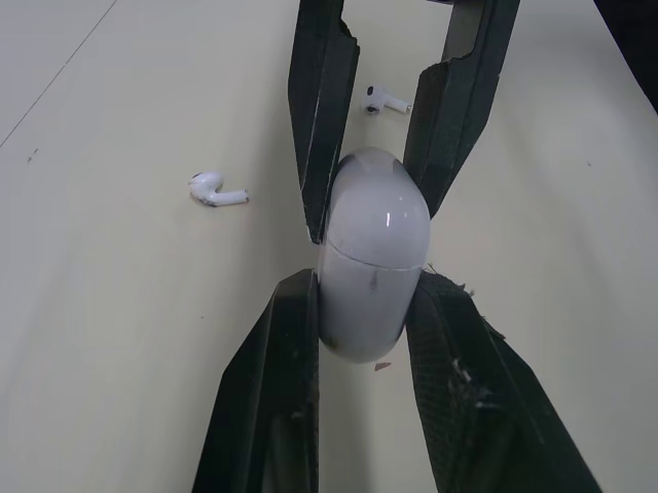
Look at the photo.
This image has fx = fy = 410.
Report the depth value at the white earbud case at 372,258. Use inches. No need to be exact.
Roughly 3in.

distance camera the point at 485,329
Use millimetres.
Roughly 68mm.

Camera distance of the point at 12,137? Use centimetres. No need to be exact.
Roughly 25cm.

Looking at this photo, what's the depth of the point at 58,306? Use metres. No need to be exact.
Roughly 0.18m.

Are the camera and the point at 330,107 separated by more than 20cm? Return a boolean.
False

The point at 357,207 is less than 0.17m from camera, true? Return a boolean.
True

